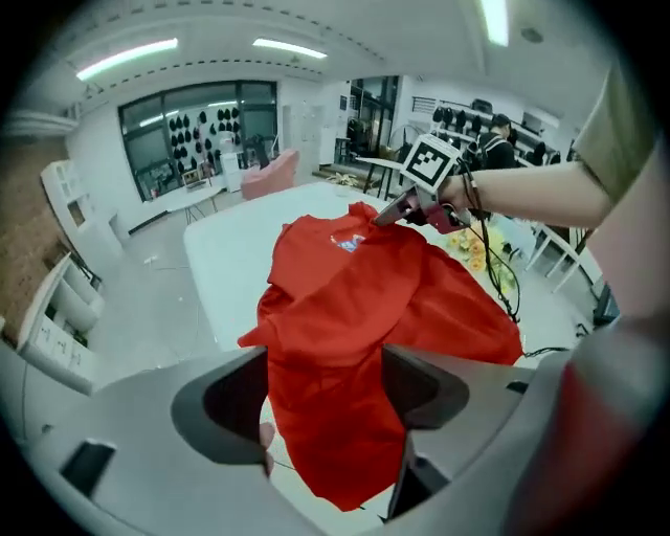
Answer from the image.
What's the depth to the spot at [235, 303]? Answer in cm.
22.0 centimeters

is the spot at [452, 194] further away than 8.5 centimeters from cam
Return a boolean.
true

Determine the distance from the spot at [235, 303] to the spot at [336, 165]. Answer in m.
5.024 meters

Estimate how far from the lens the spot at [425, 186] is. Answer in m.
0.211 meters

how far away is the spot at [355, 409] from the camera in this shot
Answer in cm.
13.0 centimeters

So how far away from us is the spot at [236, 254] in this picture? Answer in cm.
30.2 centimeters

